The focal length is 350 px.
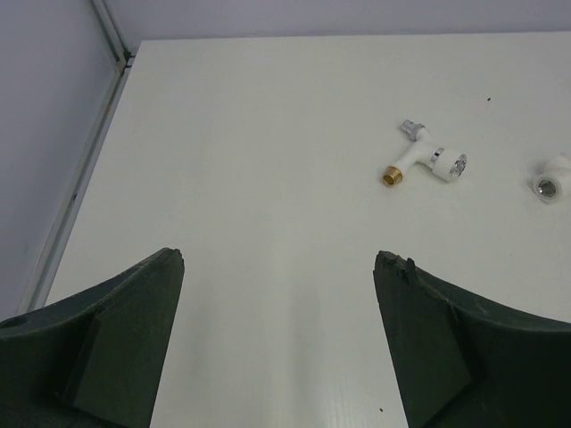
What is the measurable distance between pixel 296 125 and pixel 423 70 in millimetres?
241

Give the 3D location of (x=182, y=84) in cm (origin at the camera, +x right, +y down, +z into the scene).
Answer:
(-16.8, -21.3, 56.2)

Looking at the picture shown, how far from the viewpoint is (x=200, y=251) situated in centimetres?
40.4

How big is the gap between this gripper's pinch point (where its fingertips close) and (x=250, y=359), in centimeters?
22.9

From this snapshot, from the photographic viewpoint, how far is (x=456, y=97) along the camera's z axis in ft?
1.740

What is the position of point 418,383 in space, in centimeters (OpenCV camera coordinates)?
(3.9, 5.0, 10.3)

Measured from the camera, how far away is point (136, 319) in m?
0.102

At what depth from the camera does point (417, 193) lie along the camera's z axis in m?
0.438

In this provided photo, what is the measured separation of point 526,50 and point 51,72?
0.748 m

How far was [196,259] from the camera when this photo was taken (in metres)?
0.399

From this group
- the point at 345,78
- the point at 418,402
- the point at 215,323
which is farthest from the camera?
the point at 345,78

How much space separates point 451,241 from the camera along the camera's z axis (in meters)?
0.403

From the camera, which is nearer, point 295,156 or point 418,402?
point 418,402

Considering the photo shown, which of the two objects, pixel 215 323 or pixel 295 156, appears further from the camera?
pixel 295 156

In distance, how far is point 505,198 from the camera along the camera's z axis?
432 millimetres

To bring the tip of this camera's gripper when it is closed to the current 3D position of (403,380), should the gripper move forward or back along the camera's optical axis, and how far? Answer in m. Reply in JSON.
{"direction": "back", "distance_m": 0.034}

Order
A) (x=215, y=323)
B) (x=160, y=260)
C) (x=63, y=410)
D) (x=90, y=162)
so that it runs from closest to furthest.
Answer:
(x=63, y=410) < (x=160, y=260) < (x=215, y=323) < (x=90, y=162)

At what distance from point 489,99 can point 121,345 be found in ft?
1.968

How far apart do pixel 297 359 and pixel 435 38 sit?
58.6 centimetres

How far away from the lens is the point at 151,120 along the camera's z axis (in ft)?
1.703

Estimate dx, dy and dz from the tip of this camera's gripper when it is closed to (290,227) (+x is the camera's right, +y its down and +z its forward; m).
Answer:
(0.008, -0.004, 0.268)

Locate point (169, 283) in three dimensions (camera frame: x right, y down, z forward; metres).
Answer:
(-0.044, 0.026, 0.133)

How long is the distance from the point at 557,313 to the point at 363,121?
0.327 metres

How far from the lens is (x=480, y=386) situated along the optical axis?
7.2cm

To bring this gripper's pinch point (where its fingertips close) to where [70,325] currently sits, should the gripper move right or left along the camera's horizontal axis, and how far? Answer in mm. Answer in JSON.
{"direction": "left", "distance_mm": 42}

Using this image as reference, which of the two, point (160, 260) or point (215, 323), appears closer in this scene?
point (160, 260)

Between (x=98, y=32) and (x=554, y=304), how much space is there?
0.764 m
